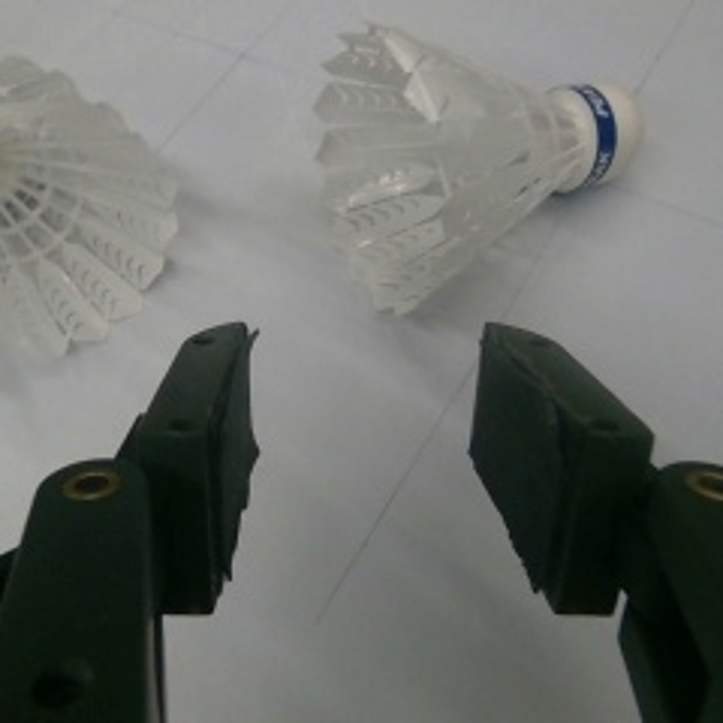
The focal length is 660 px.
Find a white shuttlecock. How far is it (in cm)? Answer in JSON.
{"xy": [453, 146], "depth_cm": 12.9}
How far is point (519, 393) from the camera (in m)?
0.087
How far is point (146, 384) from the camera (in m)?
0.171
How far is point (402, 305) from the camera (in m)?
0.163
